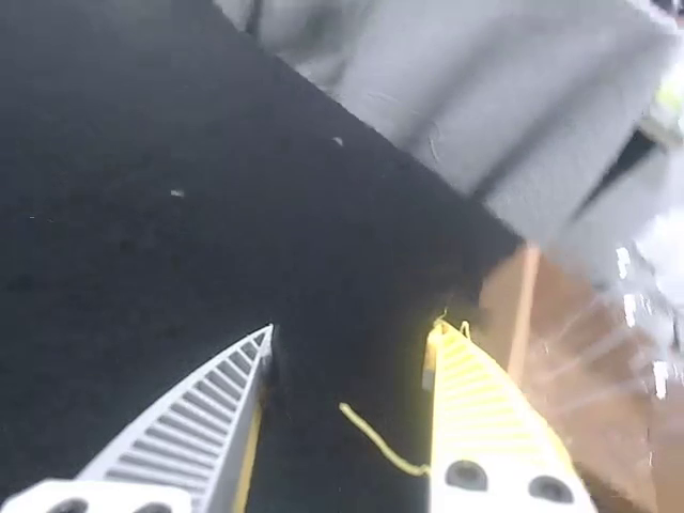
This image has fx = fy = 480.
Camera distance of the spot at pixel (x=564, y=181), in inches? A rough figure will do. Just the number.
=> 22
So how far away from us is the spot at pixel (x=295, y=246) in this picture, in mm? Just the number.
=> 290
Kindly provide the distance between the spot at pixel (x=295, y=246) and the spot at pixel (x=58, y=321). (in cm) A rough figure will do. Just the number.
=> 13
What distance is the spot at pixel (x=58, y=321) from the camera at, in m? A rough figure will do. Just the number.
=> 0.20
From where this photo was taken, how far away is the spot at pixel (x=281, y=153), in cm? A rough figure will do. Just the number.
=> 35
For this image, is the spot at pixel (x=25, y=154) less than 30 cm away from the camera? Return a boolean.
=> True
